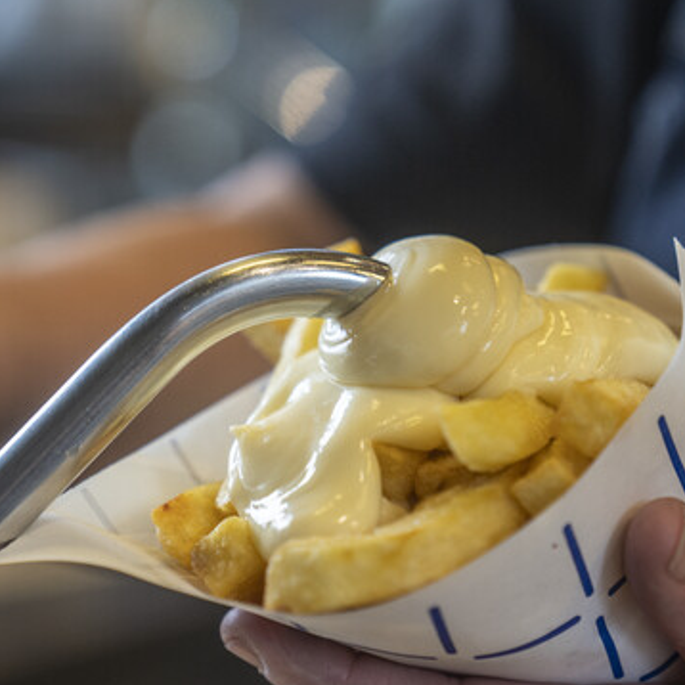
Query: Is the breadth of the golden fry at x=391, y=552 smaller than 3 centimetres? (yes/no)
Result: Yes
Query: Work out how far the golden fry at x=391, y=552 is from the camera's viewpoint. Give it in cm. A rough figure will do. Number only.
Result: 36
